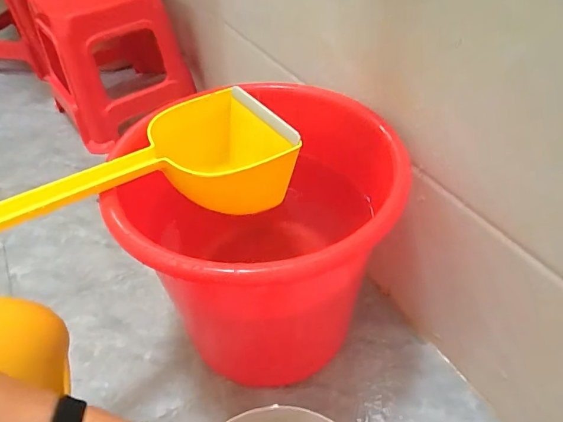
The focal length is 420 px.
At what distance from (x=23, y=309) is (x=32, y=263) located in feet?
1.784

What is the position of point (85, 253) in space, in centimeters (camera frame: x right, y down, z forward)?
(-41.5, 9.1, 88.9)

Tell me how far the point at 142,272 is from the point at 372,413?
0.519 m

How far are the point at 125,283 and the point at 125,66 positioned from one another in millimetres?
860

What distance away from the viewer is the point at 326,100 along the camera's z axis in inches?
24.22

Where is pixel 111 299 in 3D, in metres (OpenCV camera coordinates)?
(-0.322, 0.167, 0.794)

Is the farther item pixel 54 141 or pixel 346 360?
pixel 54 141

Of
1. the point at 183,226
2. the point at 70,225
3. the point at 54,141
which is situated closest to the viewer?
the point at 183,226

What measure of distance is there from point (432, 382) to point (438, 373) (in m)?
0.020

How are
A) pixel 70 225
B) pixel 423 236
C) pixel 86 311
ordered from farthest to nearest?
pixel 70 225 > pixel 86 311 > pixel 423 236

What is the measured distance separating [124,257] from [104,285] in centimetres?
7.4

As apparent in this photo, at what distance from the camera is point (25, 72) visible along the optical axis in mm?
1367

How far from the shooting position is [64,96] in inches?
43.91

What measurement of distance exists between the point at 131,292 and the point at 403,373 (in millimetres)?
515

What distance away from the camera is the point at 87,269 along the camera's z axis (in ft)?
2.867

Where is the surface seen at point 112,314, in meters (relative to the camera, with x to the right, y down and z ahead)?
(-0.308, 0.189, 0.765)

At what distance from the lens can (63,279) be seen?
834mm

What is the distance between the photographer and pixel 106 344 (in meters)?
0.716

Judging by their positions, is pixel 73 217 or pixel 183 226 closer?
pixel 183 226

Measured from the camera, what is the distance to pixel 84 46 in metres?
1.002

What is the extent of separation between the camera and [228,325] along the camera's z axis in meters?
0.580

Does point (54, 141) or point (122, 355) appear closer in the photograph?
point (122, 355)

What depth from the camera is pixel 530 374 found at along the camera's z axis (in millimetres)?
553
